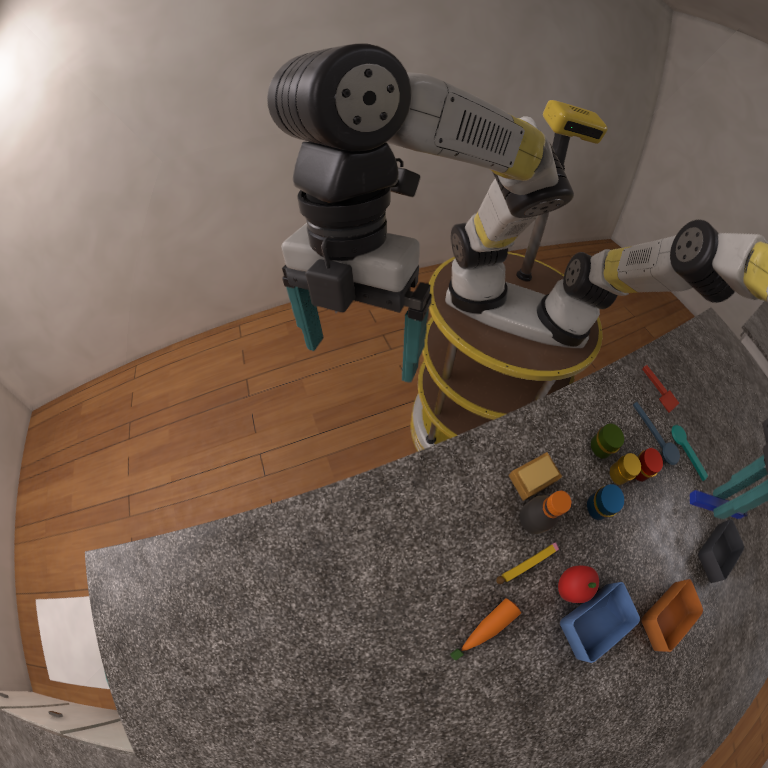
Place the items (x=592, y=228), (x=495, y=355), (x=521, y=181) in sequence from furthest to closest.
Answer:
(x=592, y=228)
(x=495, y=355)
(x=521, y=181)

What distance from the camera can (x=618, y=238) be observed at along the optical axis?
9.624 ft

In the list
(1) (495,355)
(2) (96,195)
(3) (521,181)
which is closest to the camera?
(3) (521,181)

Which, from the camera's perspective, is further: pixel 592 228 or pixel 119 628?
pixel 592 228

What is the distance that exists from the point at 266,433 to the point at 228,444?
0.230 metres

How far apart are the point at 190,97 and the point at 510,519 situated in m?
2.085

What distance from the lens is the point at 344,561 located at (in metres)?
0.506

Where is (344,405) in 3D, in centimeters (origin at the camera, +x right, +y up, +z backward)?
(-21.5, -11.7, -177.9)

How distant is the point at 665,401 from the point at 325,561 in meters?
0.919

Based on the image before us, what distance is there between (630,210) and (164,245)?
14.330 ft

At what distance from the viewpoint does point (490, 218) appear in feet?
1.745

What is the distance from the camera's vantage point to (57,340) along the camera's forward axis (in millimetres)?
1527

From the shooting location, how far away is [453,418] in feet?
4.001

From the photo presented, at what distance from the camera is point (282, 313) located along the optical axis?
2224 millimetres

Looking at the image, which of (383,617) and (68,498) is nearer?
(383,617)

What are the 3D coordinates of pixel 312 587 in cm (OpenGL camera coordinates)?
(-12.2, -34.6, -47.7)

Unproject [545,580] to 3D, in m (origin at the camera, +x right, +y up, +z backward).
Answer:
(0.289, -0.352, -0.466)

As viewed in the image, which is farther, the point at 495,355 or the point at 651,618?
the point at 495,355

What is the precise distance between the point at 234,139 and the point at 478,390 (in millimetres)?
1715

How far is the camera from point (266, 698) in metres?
0.348

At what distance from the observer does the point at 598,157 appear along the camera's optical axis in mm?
2056

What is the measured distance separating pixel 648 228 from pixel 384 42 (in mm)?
3212

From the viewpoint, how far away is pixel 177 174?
1266mm
